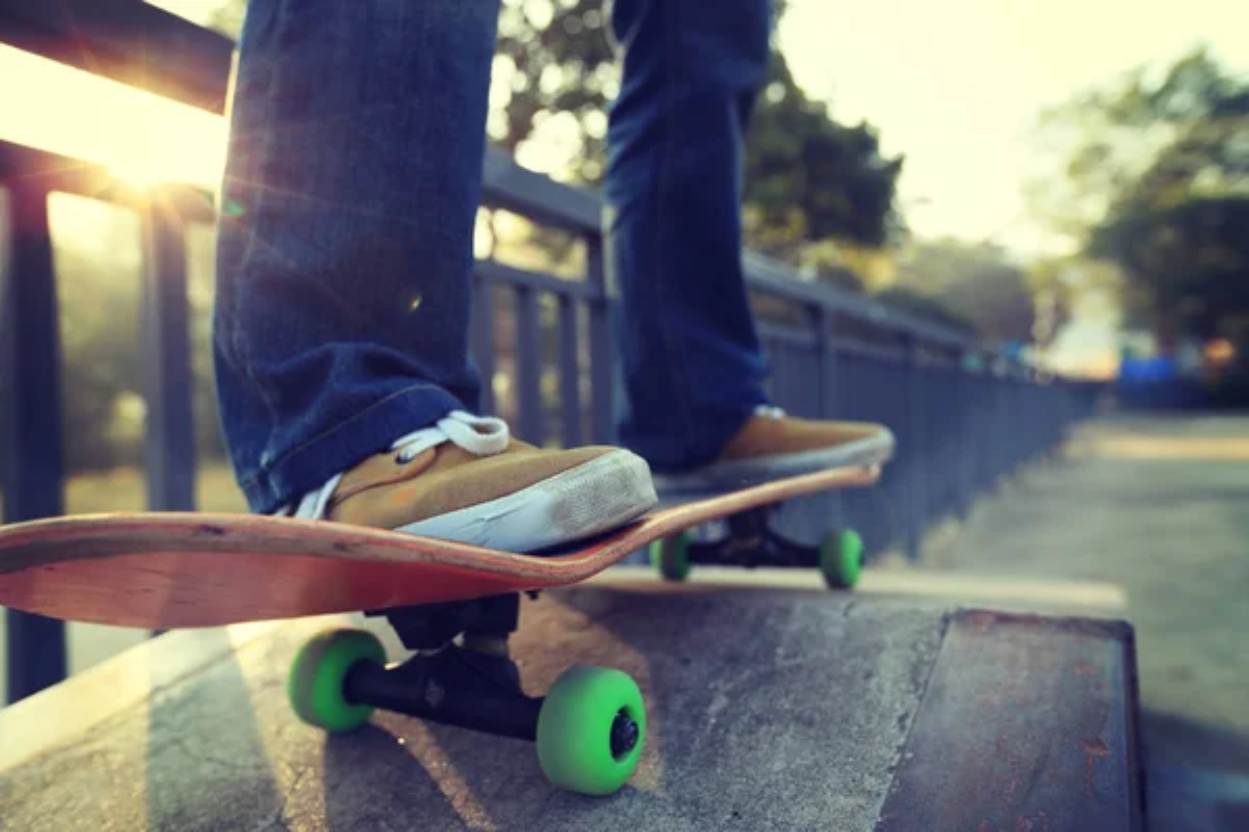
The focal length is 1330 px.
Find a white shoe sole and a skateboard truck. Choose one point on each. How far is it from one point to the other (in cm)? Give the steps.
White shoe sole: at (552, 508), depth ≈ 71.1 cm
Skateboard truck: at (475, 689), depth ≈ 78.0 cm
Gap across the image ≈ 12.1 cm
Depth gap = 78.0 - 71.1 = 6.9 cm
Distance = √(gap across the image² + depth gap²) = √(12.1² + 6.9²) = 13.9 cm
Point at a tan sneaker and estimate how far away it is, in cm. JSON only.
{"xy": [486, 487], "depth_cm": 71.1}
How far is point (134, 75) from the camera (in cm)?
91.9
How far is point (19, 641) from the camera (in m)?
0.960
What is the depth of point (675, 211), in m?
1.043
